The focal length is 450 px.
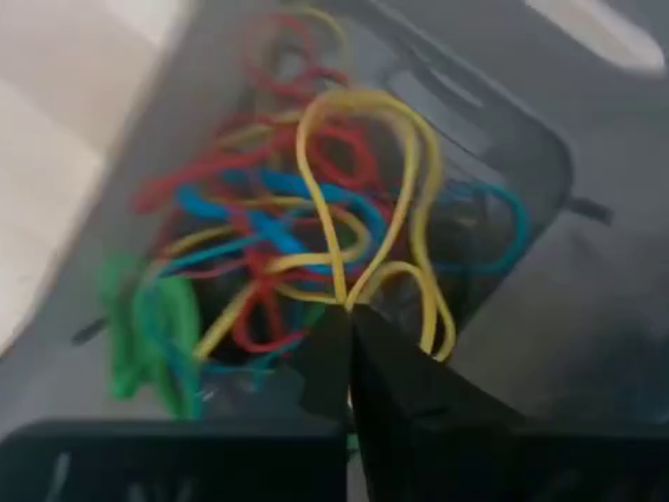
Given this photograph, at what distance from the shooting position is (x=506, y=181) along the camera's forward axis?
16.3 centimetres

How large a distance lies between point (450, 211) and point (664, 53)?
8.2cm

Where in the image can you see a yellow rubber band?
(360, 154)

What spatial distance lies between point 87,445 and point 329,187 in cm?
12.8

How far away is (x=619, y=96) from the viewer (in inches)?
6.09

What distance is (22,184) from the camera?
0.172m

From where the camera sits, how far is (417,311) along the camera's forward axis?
15.5cm

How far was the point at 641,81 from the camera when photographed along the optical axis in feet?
0.503

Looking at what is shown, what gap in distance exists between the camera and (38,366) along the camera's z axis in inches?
7.49

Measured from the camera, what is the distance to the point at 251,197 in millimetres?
153

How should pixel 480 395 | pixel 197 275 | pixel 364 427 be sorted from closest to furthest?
1. pixel 480 395
2. pixel 364 427
3. pixel 197 275

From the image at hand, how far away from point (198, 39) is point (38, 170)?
0.083m

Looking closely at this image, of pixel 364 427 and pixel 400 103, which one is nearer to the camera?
pixel 364 427

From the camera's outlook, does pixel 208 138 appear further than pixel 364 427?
Yes

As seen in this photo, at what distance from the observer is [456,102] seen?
0.157m

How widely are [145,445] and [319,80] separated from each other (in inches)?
5.66

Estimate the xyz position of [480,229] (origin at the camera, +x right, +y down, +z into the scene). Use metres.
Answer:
(0.052, -0.008, 0.168)

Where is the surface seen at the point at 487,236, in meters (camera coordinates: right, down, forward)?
(0.055, -0.005, 0.168)
